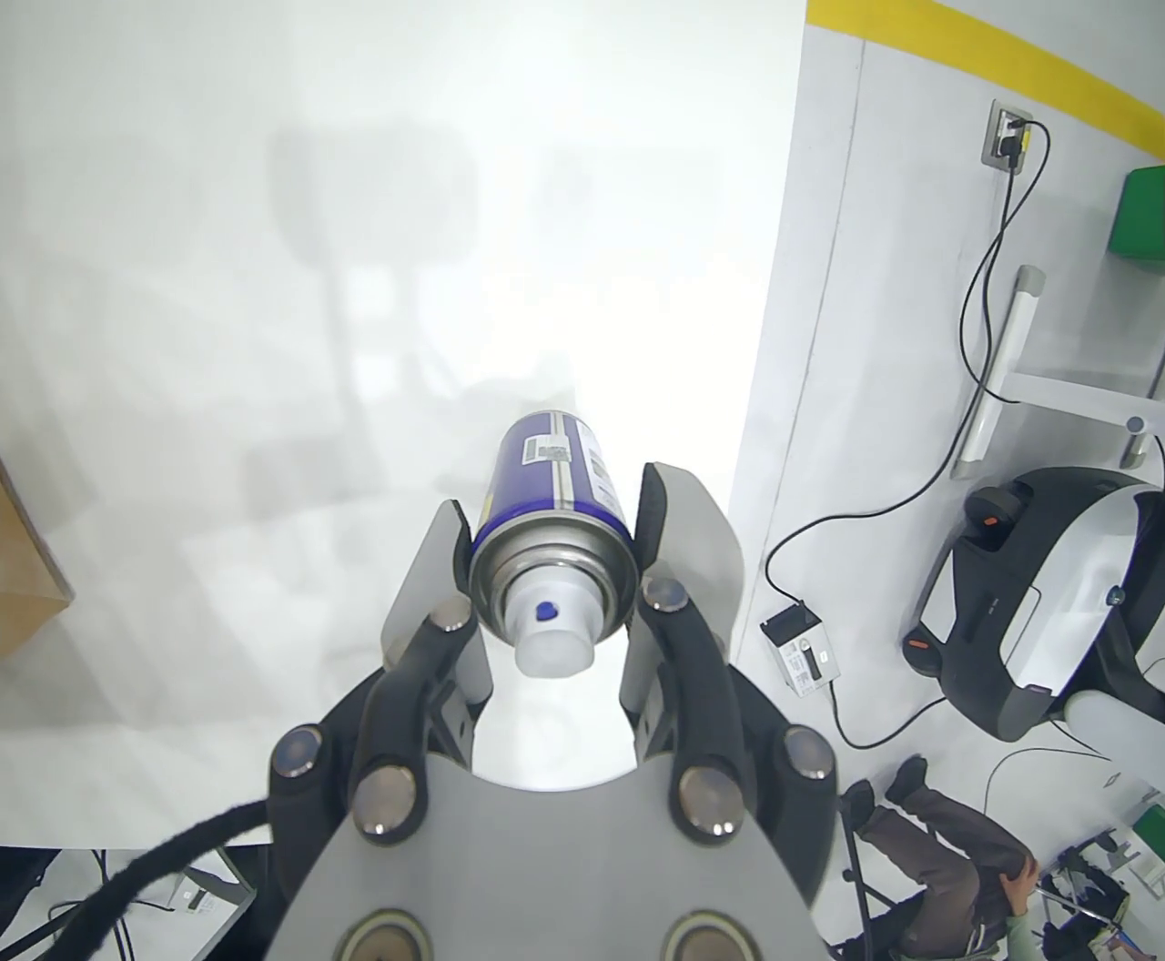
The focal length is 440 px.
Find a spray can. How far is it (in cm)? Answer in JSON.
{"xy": [552, 569], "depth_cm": 9.7}
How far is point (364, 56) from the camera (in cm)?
13.7
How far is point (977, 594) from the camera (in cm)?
101.3
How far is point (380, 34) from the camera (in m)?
0.135
